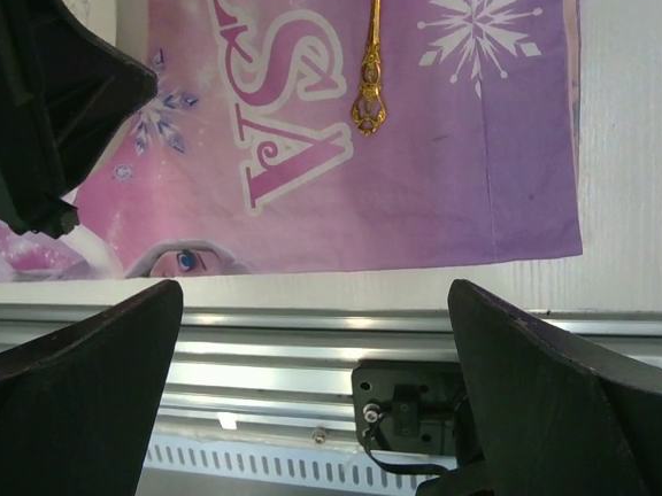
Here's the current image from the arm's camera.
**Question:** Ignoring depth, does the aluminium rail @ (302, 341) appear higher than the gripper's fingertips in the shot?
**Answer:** No.

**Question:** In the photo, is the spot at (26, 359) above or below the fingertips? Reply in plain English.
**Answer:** In the photo, the spot at (26, 359) is below the fingertips.

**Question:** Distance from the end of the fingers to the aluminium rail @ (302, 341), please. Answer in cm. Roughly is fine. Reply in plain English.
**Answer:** Looks like 19 centimeters.

